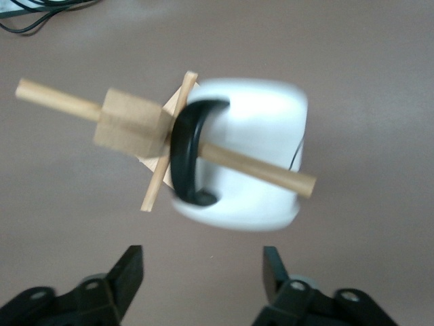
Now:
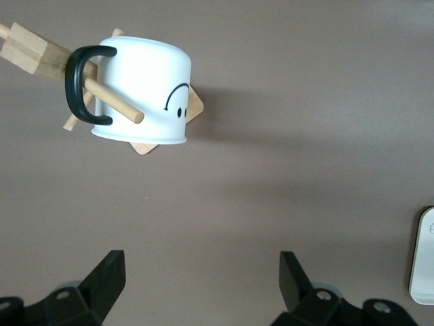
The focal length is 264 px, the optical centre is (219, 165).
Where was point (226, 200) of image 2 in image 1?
[302, 239]
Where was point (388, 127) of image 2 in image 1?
out of view
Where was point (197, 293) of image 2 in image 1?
out of view
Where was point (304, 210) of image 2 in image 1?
[393, 232]
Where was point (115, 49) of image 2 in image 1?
[226, 96]
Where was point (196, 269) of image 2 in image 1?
out of view
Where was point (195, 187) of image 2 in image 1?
[264, 232]
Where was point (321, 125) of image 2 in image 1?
[390, 133]
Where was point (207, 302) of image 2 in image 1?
out of view
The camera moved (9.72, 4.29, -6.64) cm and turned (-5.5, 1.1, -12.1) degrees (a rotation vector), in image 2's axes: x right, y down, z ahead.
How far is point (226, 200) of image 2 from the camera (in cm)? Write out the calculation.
In image 1: (302, 239)
Lens distortion: small
Without the rotation = (302, 239) rotated by (5.5, -1.1, 12.1) degrees = (280, 227)
Shift in x = 280 - 226 = 54 px
Pixels from centre = 280 - 219 = 61 px
Depth = (focal length * move right - pixels from centre * move ahead) / shift = (264 * 9.72 - 61 * (-6.64)) / 54 = (2566.08 - (-405.04)) / 54 = 2971.12 / 54 = 55.0 cm
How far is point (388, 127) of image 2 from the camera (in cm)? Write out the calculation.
In image 1: out of view, so can't triangulate
Depth by eye ~ 52.3 cm
